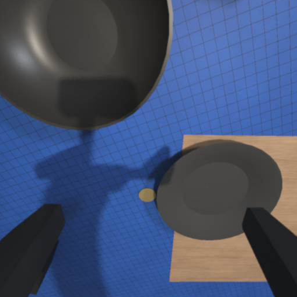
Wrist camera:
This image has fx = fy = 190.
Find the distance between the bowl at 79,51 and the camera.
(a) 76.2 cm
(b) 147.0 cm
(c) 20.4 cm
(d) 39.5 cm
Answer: (c)
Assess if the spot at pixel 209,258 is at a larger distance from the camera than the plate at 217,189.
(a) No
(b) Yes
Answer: (b)
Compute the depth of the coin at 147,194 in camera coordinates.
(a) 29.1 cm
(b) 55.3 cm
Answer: (a)
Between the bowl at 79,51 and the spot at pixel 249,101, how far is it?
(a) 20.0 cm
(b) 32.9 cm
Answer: (a)
